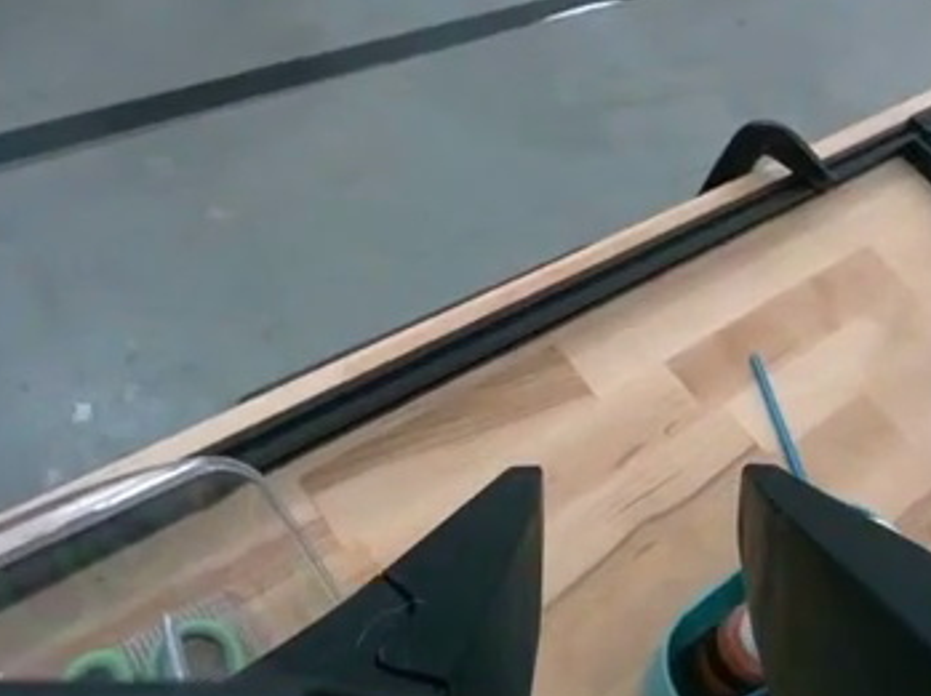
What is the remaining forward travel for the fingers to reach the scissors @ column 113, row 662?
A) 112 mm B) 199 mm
B
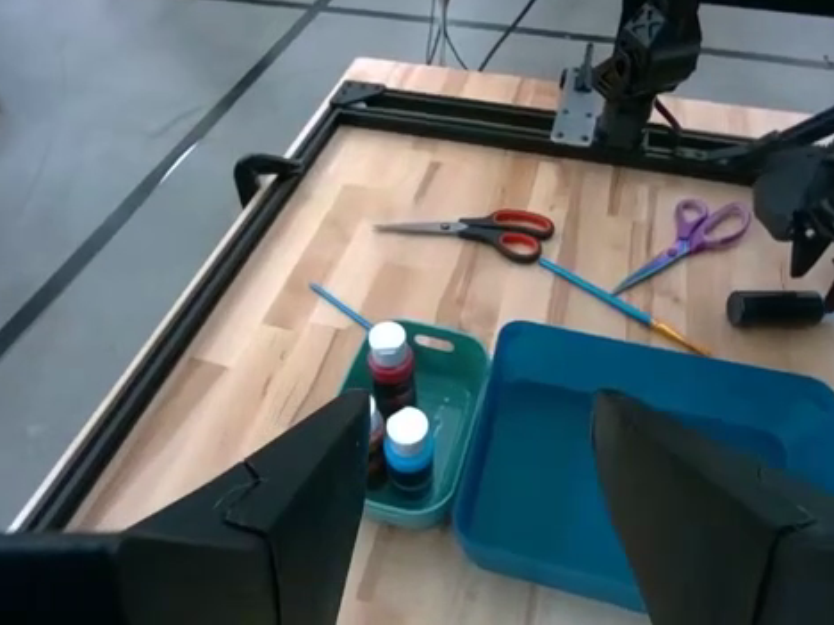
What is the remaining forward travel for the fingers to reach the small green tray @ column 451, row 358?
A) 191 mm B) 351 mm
B
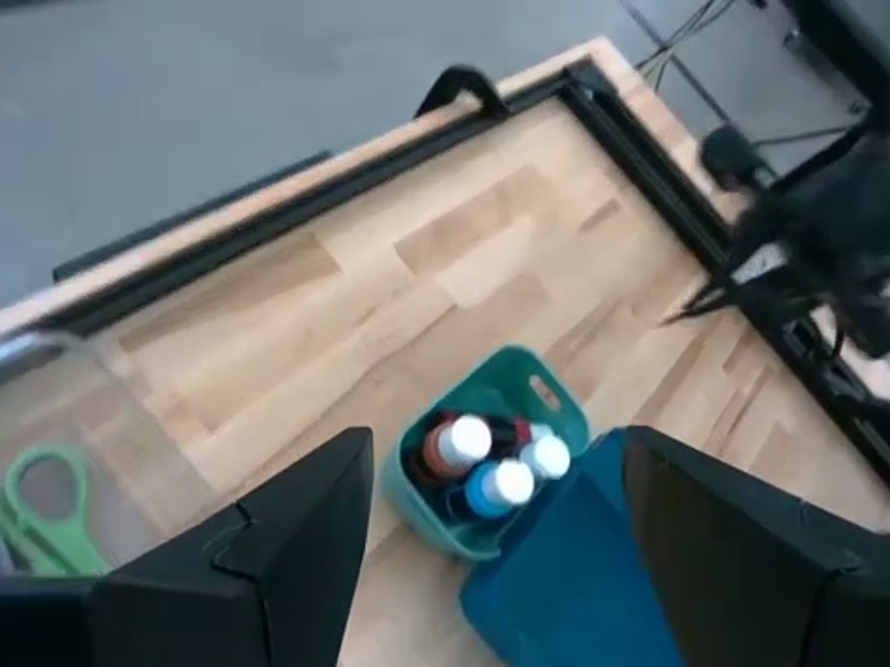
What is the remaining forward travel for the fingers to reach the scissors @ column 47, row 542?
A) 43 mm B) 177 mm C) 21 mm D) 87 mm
B
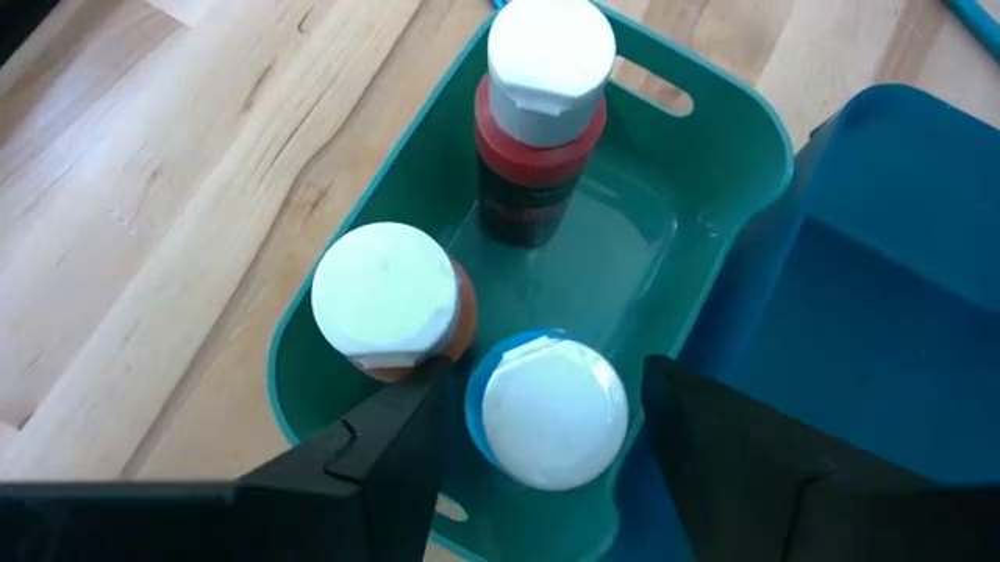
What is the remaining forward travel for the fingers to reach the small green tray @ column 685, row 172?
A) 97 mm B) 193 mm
A
